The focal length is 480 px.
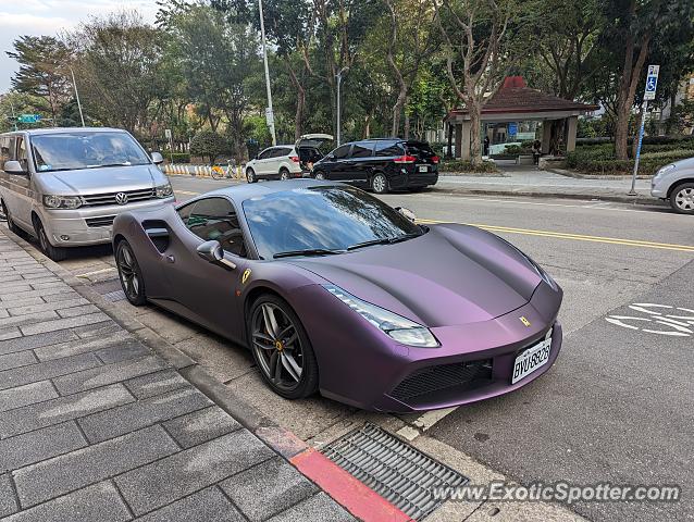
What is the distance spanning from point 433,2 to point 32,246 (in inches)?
658

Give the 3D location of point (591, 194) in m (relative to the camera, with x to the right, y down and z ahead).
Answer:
(6.86, -1.88, 13.38)

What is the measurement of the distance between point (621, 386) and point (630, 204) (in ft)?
34.1

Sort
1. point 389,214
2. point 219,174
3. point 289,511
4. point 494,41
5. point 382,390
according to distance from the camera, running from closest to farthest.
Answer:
point 289,511 → point 382,390 → point 389,214 → point 494,41 → point 219,174

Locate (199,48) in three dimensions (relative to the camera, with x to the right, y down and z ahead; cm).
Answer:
(-1027, -1482, 3319)

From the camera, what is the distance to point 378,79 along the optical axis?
1286 inches

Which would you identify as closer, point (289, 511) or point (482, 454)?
point (289, 511)

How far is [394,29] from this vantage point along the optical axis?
2120 centimetres

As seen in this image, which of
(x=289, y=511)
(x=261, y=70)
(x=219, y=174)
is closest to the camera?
(x=289, y=511)

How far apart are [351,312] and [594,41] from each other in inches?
1052

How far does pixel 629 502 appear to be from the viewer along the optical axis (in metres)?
2.10

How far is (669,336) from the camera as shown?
3789 millimetres

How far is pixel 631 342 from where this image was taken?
371 cm

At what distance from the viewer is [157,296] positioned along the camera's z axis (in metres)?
4.53

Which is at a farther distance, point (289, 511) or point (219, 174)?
point (219, 174)

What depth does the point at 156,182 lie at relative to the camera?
24.2 ft

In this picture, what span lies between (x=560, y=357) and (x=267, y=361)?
2.12 metres

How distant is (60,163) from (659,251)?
8771 millimetres

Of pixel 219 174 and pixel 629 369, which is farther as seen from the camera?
pixel 219 174

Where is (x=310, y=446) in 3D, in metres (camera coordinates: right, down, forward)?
(-0.19, 0.98, 2.53)

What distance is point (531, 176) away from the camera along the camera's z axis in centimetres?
1983

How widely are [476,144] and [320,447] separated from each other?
64.3 feet

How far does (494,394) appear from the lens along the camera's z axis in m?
2.54
